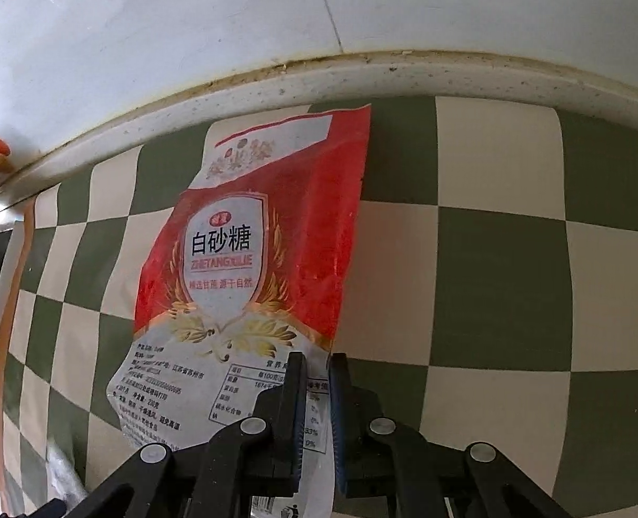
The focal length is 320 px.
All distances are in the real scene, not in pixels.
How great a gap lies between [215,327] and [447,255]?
128 millimetres

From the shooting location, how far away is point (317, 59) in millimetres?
182

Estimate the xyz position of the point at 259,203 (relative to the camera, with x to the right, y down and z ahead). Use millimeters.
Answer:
(-30, -28, 160)

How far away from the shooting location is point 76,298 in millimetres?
225

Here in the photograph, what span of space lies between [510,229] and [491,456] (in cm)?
14.3

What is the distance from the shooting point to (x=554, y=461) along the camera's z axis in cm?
11.5

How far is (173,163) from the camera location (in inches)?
9.33

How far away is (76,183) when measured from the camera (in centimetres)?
27.4

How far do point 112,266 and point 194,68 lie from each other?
0.16 m

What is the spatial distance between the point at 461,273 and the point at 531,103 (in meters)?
0.13

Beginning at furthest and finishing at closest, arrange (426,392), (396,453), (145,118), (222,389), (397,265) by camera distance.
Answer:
(145,118) > (397,265) > (426,392) > (222,389) > (396,453)

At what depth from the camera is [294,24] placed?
0.514ft

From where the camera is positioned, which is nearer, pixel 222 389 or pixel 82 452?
pixel 222 389

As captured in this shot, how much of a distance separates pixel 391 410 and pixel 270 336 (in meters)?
0.07

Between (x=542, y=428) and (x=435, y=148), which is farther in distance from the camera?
(x=435, y=148)

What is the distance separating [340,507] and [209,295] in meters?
0.13

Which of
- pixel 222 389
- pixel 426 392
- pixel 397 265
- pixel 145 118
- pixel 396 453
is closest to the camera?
pixel 396 453

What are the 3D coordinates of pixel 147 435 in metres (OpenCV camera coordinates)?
(-0.077, 0.078, 0.115)

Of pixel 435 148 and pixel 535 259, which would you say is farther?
pixel 435 148

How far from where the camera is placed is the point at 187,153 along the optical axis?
235 millimetres

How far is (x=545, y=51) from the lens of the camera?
0.13 metres

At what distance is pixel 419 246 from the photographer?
0.18 meters

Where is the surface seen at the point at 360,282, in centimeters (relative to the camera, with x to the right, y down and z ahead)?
(2.3, 1.2, 17.4)
